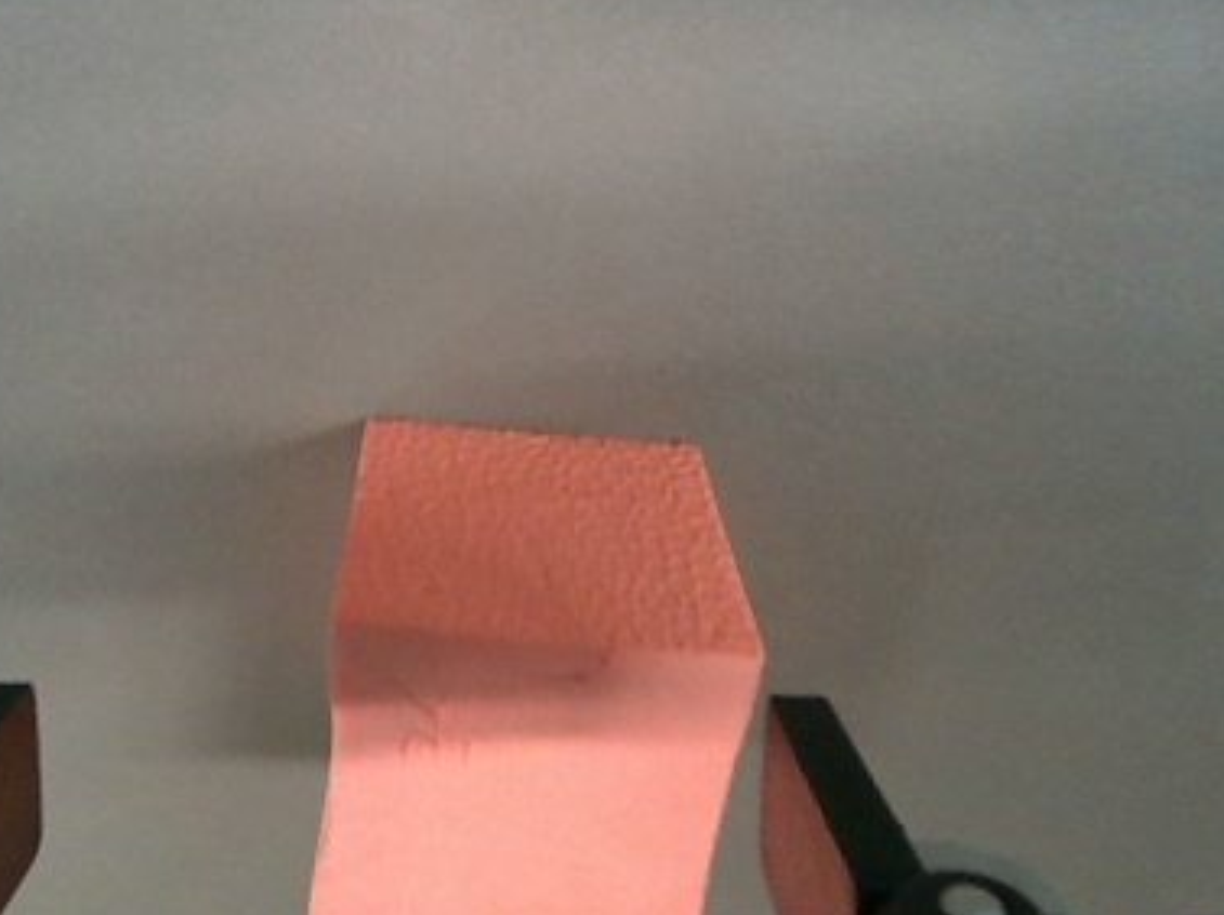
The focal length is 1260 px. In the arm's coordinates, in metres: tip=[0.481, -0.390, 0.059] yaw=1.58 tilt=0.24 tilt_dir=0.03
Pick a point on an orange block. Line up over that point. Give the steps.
Orange block: at (534, 699)
Going straight down, the gripper lands at: (404, 738)
Offset right in the picture ≈ 0.018 m
Offset up in the picture ≈ 0.006 m
Picture right, in the arm's axes = (cos(yaw), sin(yaw)) = (cos(1.58), sin(1.58)) = (-0.009, 1.000)
Picture up, in the arm's axes = (-sin(yaw), cos(yaw)) = (-1.000, -0.009)
Move = offset right × picture right + offset up × picture up = 0.018 × (-0.009, 1.000) + 0.006 × (-1.000, -0.009) = (-0.006, 0.018) m
Goal = tip + move = (0.481, -0.390) + (-0.006, 0.018) = (0.475, -0.372) m
Length of the move = √((-0.006)² + 0.018²) = 0.019 m
Already lined up (within 0.02 m)? 0.019 < 0.02, so yes
